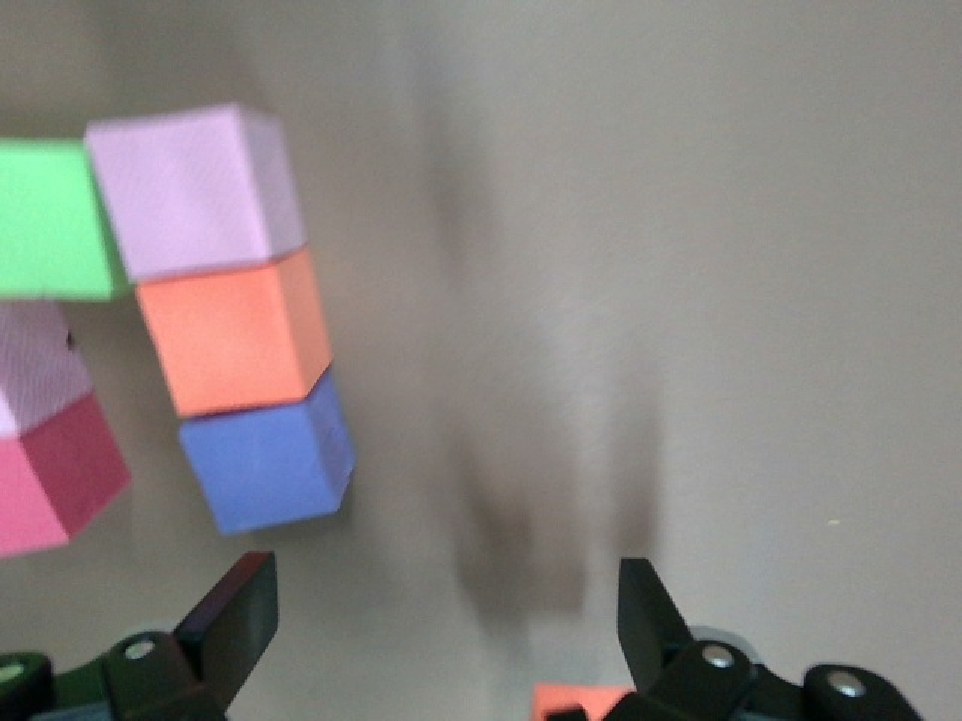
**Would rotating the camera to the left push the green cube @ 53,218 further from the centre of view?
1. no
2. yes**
1. no

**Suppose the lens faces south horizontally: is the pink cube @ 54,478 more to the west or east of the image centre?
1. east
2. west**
1. east

